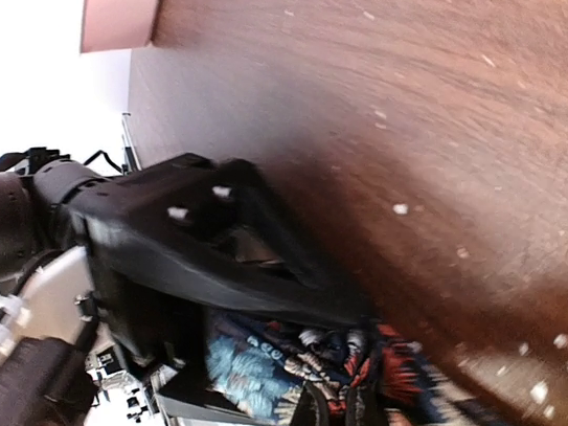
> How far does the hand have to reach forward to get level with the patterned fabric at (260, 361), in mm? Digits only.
6
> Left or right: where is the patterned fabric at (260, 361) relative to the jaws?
left
